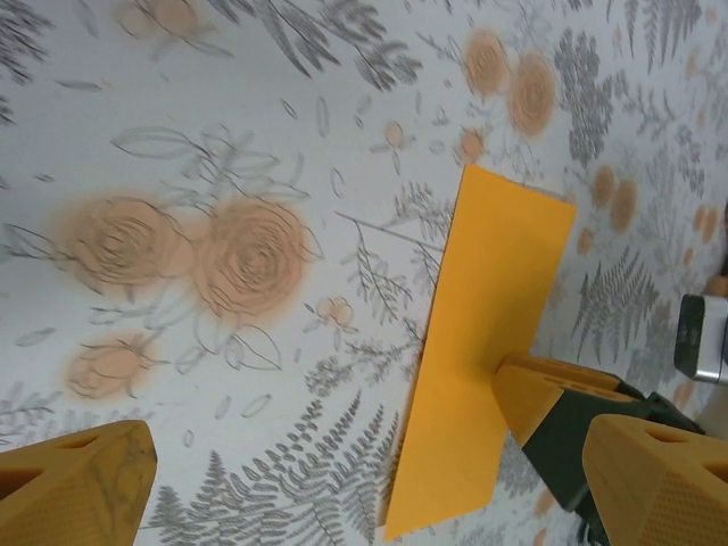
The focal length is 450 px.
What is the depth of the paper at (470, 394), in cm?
26.7
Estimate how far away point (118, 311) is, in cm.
13.5
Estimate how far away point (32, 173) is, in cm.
11.5
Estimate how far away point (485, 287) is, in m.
0.243
